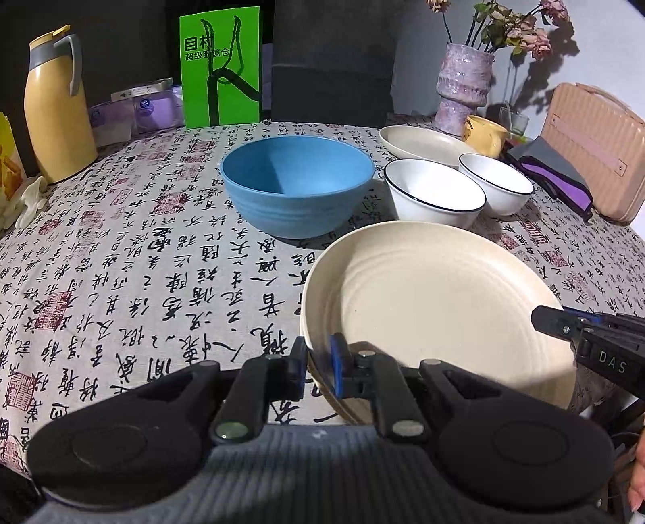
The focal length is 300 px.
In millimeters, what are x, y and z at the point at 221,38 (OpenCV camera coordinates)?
(-207, -478, 467)

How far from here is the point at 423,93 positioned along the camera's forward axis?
1.427 m

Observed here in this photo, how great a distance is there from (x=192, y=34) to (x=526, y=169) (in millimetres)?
754

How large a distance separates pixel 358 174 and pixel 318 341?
20.2 centimetres

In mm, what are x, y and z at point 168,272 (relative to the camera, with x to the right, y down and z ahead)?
(-145, 3, 261)

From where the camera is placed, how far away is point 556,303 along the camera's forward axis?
17.9cm

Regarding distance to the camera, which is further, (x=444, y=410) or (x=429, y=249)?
(x=429, y=249)

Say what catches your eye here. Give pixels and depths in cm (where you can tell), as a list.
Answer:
- smaller cream plate [423,141]: 56.7 cm
- patterned tablecloth [161,282]: 25.1 cm
- yellow thermos [56,109]
- blue bowl [298,190]

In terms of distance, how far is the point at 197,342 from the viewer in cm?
21.0

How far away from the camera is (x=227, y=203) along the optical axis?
353 millimetres

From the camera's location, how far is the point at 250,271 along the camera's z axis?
27.0 cm

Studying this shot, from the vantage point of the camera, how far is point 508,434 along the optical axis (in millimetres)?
49

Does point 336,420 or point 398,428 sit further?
point 336,420

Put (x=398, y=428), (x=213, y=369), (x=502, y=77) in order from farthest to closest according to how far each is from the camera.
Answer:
(x=502, y=77), (x=213, y=369), (x=398, y=428)

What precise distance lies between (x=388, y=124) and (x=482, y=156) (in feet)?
1.059

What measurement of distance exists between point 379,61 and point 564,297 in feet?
1.821

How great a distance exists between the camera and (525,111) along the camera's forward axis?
2.439 feet

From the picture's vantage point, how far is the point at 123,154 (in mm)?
492
